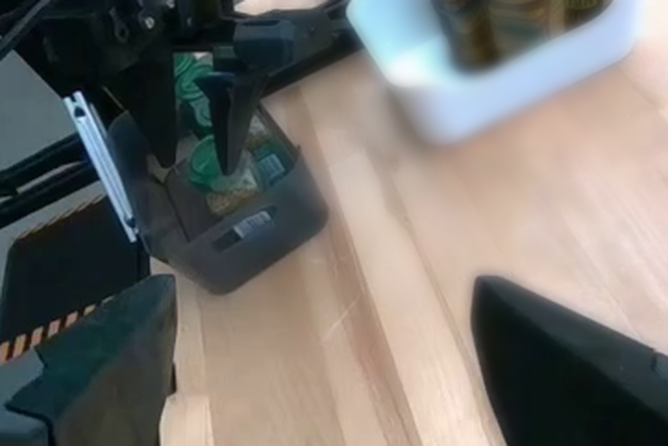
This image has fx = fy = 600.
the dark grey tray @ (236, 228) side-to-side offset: Left by 0.033 metres.
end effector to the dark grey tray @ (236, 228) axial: 0.305 metres.
